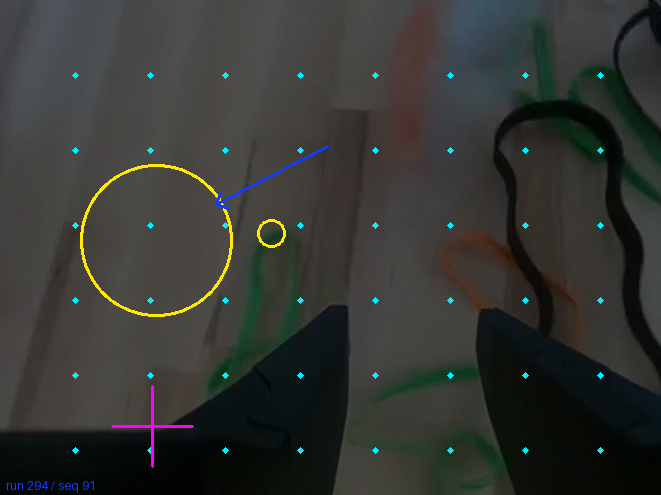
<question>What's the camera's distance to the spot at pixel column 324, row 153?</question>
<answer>The depth is 245 millimeters.</answer>
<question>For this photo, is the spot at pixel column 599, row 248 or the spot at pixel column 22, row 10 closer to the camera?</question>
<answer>The nearer one is the spot at pixel column 599, row 248.</answer>
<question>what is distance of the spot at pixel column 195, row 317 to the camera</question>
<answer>The depth is 237 millimeters.</answer>
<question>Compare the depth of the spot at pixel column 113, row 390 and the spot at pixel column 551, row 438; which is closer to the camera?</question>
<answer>The spot at pixel column 551, row 438 is in front.</answer>
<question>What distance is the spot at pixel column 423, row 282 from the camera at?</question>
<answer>Roughly 219 millimeters from the viewpoint.</answer>
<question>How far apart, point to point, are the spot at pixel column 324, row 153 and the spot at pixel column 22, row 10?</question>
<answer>Just about 211 millimeters.</answer>
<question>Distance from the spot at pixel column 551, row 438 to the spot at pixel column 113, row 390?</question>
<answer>I'd say 214 millimeters.</answer>
